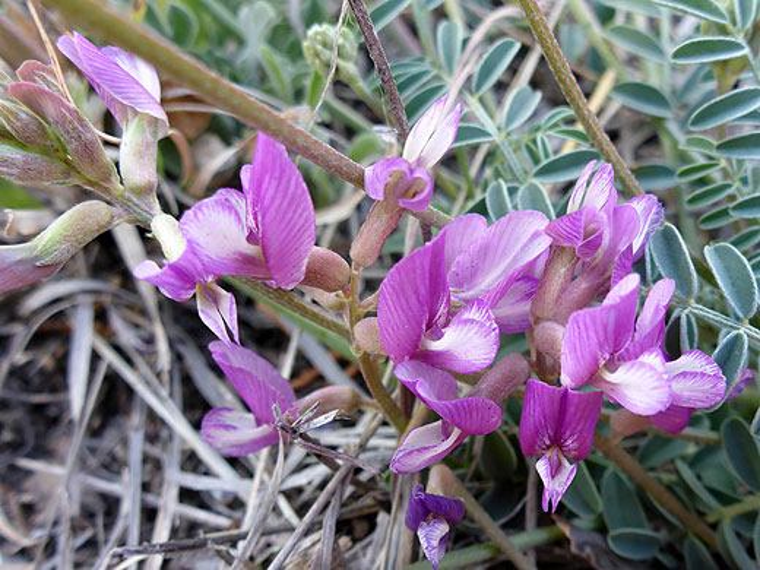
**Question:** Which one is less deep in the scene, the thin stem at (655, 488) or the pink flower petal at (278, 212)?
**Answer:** The pink flower petal.

